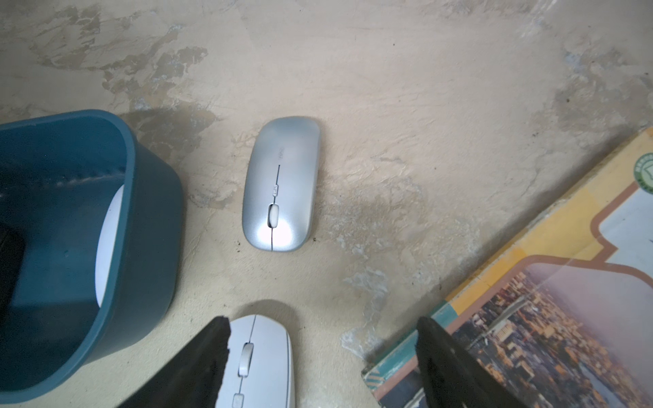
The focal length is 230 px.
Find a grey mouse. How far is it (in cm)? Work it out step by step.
Position in the image: (282, 170)
Opposite edges: (272, 250), (289, 117)
Apparent size = √((289 − 272)² + (250 − 117)²) = 134 px
True size ≈ 10.7 cm
Depth = focal length × true size / apparent size = 230 × 10.7 / 134 = 18.4 cm
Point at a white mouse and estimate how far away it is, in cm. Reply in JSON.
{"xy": [257, 380], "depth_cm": 14.0}
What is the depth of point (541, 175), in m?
0.177
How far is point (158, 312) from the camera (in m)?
0.166
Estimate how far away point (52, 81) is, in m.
0.278
